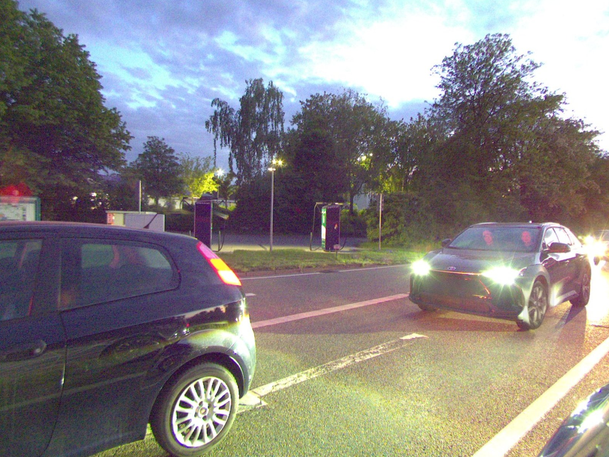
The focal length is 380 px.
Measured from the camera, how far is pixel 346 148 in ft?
128

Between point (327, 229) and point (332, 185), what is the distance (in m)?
19.7

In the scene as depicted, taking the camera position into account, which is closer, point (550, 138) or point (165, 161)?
point (550, 138)

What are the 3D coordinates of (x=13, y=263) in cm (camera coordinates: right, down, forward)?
(-162, 19, 201)

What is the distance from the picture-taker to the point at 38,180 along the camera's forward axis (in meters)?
17.2

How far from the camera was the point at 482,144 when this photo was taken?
32174 millimetres

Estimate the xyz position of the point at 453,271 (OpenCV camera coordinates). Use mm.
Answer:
(2255, 629, 5965)

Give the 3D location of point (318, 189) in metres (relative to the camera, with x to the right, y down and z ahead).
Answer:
(1.27, -3.52, 35.40)

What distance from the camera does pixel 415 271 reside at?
6652mm

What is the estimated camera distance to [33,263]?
6.47ft

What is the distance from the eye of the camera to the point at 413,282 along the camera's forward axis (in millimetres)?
6841

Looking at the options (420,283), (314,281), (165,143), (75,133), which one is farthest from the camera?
(165,143)

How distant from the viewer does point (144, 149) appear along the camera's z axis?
45.2 m

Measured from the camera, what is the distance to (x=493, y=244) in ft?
25.6

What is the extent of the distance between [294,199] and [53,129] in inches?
840

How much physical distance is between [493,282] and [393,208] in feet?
60.2

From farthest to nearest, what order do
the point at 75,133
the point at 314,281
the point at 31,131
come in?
the point at 31,131 → the point at 75,133 → the point at 314,281

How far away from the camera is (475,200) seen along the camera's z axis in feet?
95.0

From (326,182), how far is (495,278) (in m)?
36.0

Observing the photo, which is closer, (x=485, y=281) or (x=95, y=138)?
(x=485, y=281)

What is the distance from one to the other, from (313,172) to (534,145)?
765 inches

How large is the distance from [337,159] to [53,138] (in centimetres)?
2394

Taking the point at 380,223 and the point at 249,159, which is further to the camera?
the point at 249,159
